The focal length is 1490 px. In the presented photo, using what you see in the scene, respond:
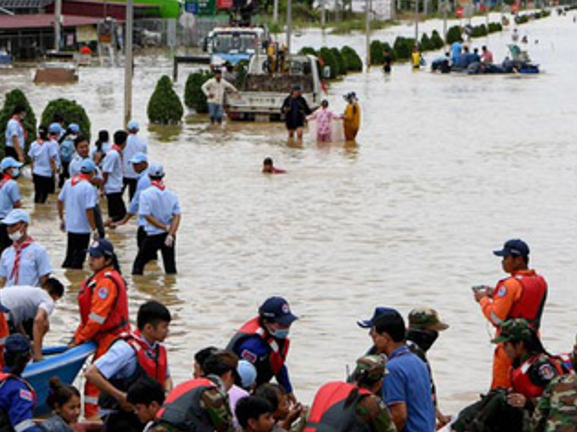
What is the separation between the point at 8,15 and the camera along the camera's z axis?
7738 cm

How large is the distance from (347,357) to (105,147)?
9322mm

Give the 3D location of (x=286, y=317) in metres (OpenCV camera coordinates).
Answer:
(-0.01, 0.67, 9.84)

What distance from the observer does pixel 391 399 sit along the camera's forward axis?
9007 millimetres

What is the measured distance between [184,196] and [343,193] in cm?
301

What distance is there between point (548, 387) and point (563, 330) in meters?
6.28

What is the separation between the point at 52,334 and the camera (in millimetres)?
14671

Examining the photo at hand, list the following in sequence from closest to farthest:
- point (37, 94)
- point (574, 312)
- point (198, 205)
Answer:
point (574, 312), point (198, 205), point (37, 94)

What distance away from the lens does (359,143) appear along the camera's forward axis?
36961 millimetres

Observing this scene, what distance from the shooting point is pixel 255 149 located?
114 feet

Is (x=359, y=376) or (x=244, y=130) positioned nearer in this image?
(x=359, y=376)

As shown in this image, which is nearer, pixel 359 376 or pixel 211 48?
pixel 359 376

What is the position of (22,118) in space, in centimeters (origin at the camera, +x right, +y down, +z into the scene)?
(-459, -170, 2543)

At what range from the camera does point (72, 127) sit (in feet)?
76.3

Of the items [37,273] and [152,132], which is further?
[152,132]

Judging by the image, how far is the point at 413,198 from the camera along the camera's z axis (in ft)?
86.1

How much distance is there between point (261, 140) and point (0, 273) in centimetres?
2408

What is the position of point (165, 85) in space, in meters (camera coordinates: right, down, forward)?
(-3.31, -3.54, 39.98)

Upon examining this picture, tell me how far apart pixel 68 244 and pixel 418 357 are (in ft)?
28.9

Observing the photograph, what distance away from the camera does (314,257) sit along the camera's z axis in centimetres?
1974

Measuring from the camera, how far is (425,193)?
27.0 metres

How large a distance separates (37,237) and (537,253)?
22.6 feet

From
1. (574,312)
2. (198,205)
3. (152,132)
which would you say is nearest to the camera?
(574,312)
